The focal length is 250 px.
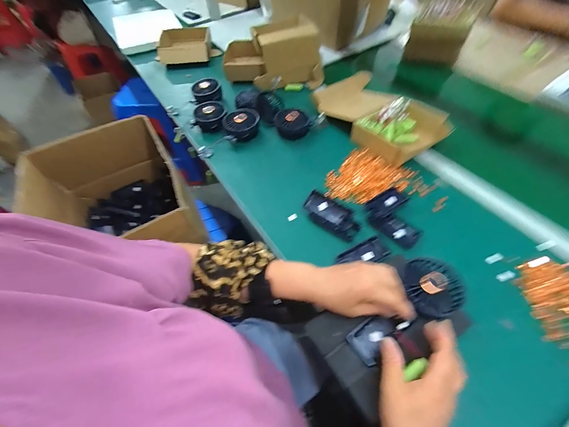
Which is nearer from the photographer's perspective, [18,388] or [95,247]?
[18,388]

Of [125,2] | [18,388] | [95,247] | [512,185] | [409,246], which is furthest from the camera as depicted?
[125,2]

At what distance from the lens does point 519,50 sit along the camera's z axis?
84.1cm

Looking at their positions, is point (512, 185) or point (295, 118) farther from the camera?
point (512, 185)

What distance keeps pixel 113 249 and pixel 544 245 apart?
65.5 centimetres

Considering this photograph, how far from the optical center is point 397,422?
25.8 centimetres

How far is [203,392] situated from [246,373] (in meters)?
0.057

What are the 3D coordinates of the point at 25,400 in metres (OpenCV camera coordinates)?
(-0.134, 0.097, 0.127)

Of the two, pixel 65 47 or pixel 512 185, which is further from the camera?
pixel 65 47

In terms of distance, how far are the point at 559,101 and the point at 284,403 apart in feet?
3.139

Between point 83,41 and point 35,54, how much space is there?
616mm

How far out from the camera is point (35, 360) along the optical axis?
142 millimetres

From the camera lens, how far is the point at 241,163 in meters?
0.605

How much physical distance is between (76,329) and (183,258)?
0.572 ft

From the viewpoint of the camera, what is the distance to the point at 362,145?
57.7 centimetres

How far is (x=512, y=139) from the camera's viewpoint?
76.9cm

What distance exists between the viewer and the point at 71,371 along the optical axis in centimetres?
15.0

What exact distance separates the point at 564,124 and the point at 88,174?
125.9 cm

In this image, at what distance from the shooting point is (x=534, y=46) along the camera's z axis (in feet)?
2.670

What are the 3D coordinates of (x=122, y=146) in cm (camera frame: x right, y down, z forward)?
(-41.4, -17.2, 62.8)

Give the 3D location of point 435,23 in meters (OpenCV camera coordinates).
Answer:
(0.449, -0.563, 0.728)

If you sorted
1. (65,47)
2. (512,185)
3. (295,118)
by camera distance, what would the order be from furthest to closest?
(65,47) > (512,185) > (295,118)

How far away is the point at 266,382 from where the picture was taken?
28.7 centimetres
